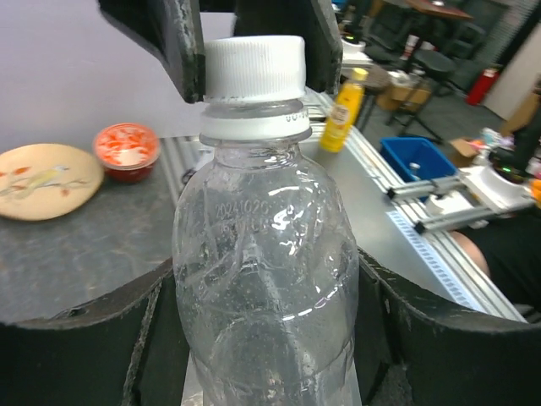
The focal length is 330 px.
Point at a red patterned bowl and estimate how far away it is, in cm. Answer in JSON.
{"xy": [127, 148], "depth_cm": 67.5}
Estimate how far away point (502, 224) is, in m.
0.89
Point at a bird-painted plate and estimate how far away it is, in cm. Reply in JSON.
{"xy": [47, 179], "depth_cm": 61.7}
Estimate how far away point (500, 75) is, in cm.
352.9
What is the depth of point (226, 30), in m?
0.63
